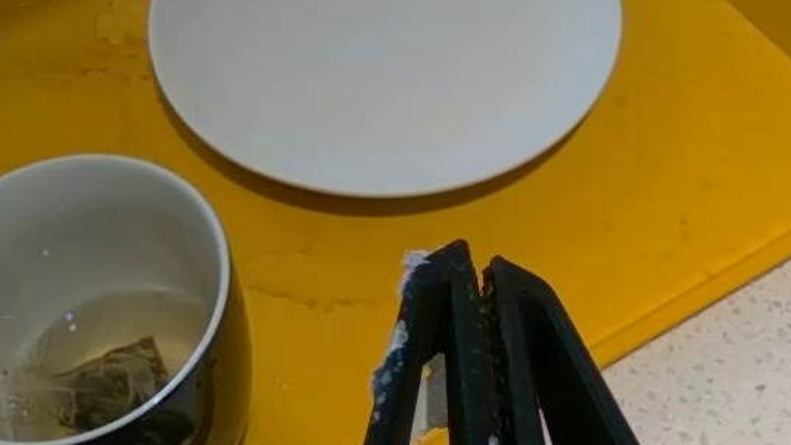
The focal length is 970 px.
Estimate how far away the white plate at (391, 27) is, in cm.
41.4
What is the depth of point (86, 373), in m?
0.313
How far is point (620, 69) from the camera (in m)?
0.422
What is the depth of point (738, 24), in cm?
43.5
